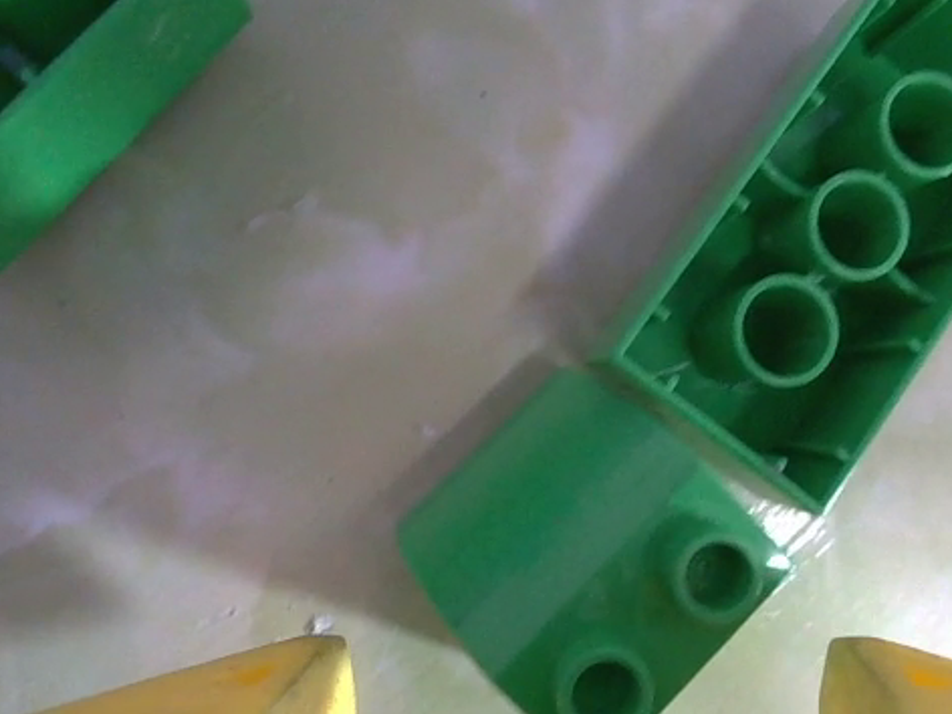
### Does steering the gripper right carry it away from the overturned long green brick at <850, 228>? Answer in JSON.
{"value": false}

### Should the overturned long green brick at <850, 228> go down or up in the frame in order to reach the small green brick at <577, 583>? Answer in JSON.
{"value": "down"}

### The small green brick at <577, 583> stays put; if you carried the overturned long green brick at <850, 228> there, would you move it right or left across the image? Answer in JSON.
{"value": "left"}

